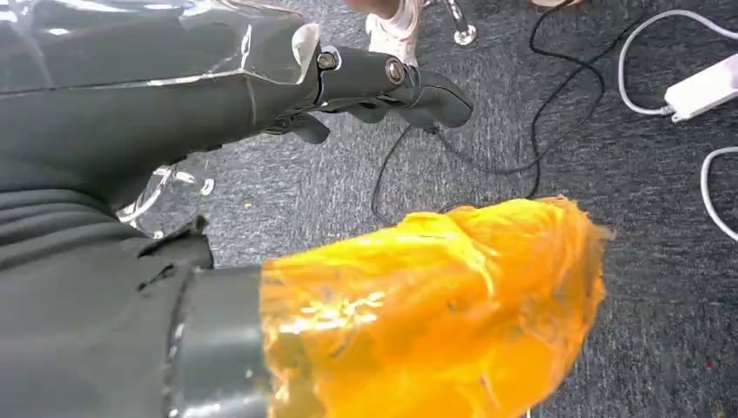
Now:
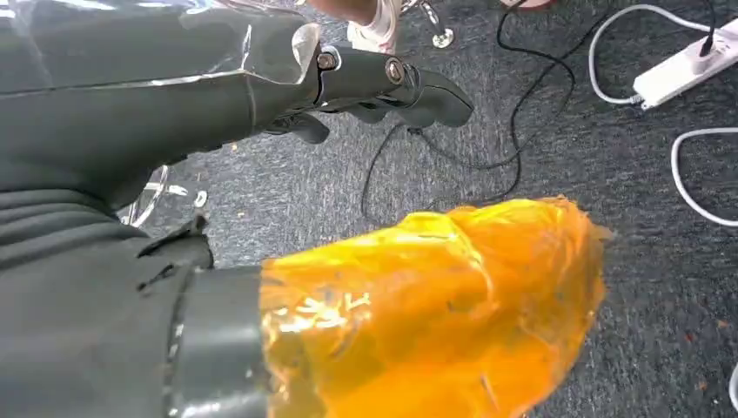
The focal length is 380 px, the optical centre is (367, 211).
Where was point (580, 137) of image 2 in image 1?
[605, 147]
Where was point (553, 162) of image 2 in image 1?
[575, 171]
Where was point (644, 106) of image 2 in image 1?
[675, 118]
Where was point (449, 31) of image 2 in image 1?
[472, 28]
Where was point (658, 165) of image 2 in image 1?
[686, 182]
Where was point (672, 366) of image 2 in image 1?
[689, 392]
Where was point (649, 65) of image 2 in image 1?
[683, 75]
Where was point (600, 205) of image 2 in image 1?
[622, 220]
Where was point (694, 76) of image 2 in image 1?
[732, 90]
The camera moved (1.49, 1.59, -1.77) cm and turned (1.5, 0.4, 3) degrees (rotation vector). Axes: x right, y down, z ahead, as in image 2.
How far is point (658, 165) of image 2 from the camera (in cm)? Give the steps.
Same point in image 1: (686, 182)
Lens distortion: small
Corrected for the turn = (686, 182) rotated by (-1.5, -0.4, -3) degrees = (679, 176)
Parallax in x = 679 - 658 = 21 px
Pixels from centre = 679 - 367 = 312 px
Depth = (focal length * move right - pixels from centre * move ahead) / parallax = (380 * 1.49 - 312 * (-1.77)) / 21 = (566.2 - (-552.24)) / 21 = 1118.44 / 21 = 53.3 cm
